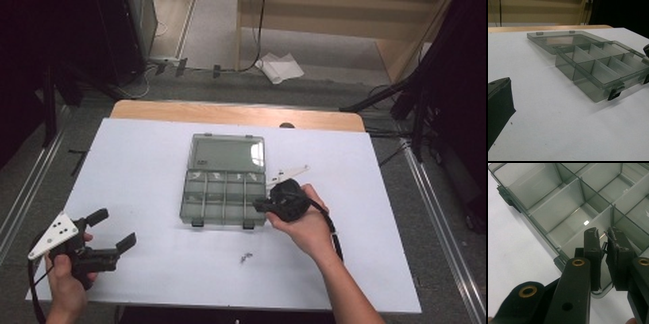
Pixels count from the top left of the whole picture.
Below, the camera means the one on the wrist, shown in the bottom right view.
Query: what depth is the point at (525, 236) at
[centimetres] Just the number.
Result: 19.0
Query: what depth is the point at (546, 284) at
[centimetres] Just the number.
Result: 16.0
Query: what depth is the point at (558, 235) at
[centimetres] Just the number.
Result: 17.8
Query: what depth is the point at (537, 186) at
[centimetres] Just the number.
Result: 18.6
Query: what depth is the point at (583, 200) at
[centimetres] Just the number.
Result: 17.7
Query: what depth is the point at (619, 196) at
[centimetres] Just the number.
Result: 17.5
